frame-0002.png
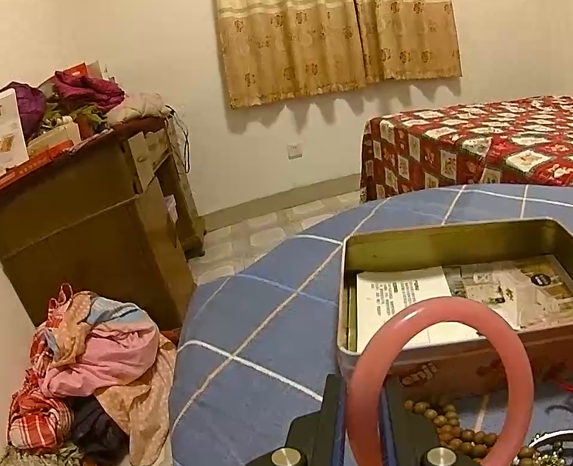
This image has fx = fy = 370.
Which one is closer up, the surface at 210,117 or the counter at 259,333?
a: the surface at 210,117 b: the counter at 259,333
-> b: the counter at 259,333
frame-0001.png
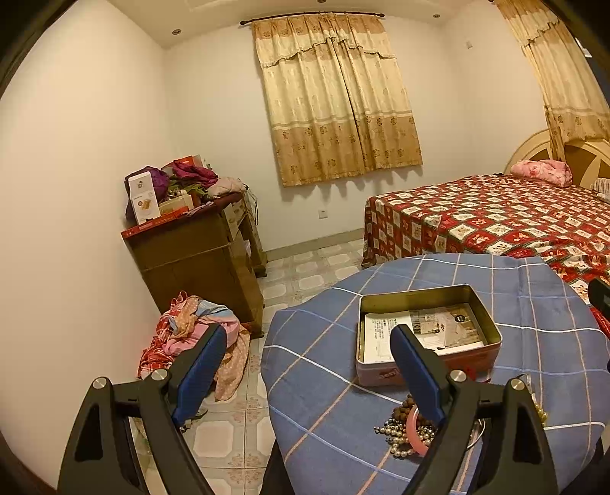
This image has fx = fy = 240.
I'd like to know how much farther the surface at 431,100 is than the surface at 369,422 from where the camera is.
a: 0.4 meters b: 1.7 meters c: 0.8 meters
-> b: 1.7 meters
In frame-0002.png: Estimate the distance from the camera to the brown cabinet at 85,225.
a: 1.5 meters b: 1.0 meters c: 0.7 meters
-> b: 1.0 meters
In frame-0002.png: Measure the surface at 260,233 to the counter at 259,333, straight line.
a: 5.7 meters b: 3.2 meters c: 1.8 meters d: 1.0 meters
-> c: 1.8 meters
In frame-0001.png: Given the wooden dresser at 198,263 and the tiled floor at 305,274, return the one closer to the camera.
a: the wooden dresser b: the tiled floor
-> a: the wooden dresser
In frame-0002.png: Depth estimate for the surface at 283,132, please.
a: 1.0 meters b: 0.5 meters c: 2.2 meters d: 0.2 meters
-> c: 2.2 meters
